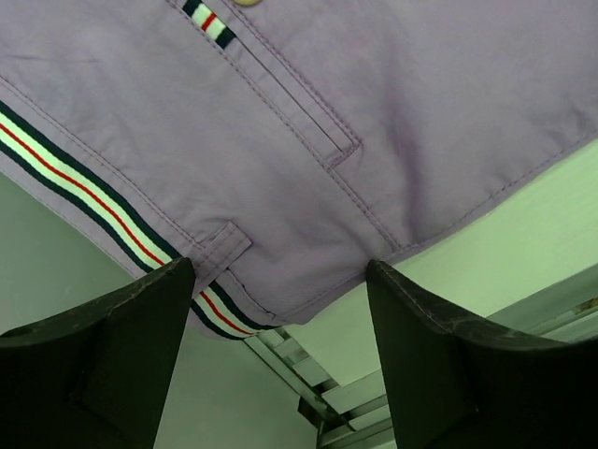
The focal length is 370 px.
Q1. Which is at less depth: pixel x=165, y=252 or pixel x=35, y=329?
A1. pixel x=35, y=329

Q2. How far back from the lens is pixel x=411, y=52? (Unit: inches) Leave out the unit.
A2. 5.0

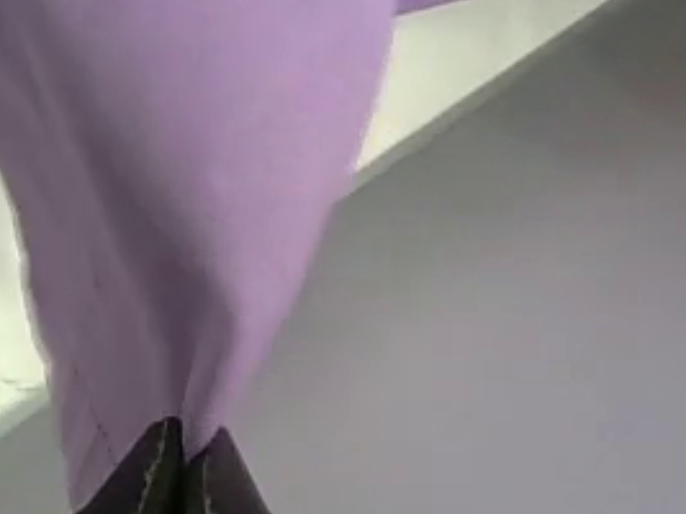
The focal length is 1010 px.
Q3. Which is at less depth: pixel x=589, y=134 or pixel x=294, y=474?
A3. pixel x=294, y=474

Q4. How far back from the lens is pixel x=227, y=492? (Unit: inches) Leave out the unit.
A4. 4.3

